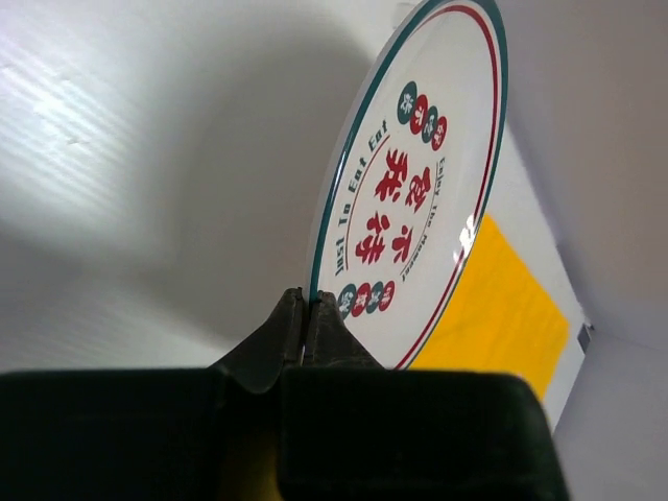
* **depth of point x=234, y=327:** 25 centimeters.
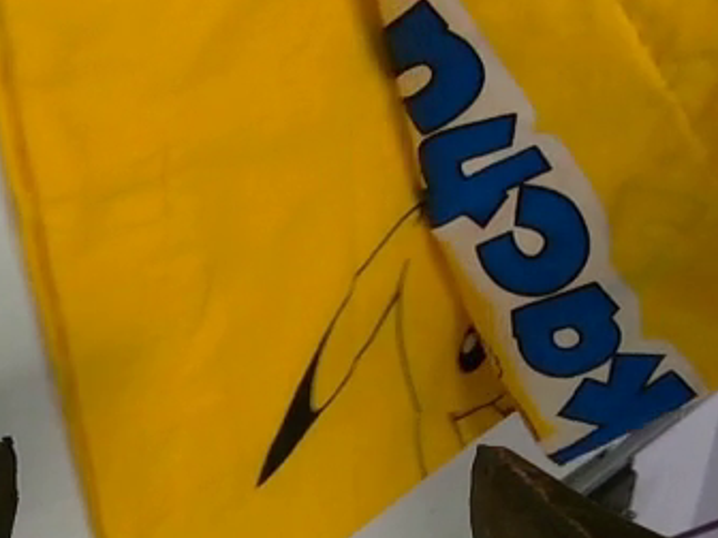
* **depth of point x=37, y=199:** 23 centimeters.
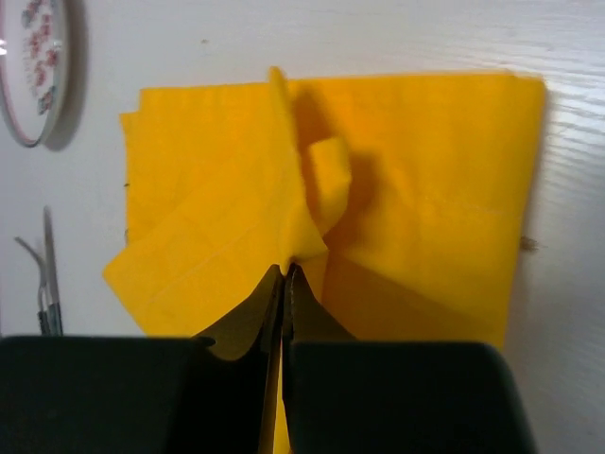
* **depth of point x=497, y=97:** 12 centimeters.
